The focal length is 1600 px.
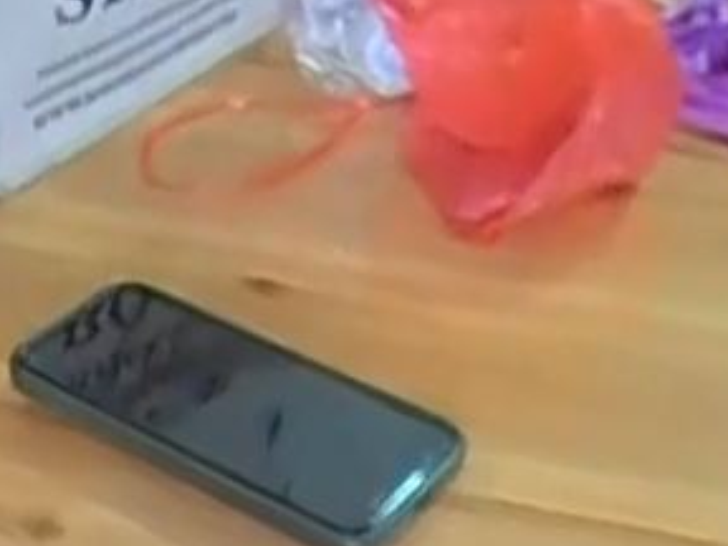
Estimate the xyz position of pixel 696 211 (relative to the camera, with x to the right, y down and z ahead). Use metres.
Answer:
(0.150, -0.029, 0.752)

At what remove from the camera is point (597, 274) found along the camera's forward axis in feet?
2.279

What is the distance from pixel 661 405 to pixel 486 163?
0.169 metres

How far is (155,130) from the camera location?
796 millimetres

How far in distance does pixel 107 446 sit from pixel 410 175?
240 mm

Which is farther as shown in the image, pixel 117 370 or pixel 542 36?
pixel 117 370

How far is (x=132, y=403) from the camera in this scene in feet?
2.780

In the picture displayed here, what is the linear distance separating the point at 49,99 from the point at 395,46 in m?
0.177

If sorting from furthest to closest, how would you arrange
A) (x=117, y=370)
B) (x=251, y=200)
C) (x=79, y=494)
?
(x=117, y=370)
(x=251, y=200)
(x=79, y=494)

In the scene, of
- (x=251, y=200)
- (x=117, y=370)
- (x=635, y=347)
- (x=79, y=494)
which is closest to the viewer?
(x=79, y=494)

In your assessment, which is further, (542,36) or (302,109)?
(302,109)

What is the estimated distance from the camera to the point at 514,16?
2.344 ft

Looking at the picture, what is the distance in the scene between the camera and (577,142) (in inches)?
27.38

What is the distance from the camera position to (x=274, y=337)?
2.072 feet

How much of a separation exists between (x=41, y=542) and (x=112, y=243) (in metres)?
0.185

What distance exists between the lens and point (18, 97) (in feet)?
2.435

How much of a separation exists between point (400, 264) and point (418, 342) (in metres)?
0.064

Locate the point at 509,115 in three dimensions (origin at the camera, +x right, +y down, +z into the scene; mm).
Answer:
(65, -71, 732)

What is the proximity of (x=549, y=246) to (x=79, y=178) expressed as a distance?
0.727 feet

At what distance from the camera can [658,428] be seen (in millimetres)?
610

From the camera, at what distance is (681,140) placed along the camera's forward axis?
2.555ft

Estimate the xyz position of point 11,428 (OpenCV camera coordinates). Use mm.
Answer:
(-132, 59, 593)
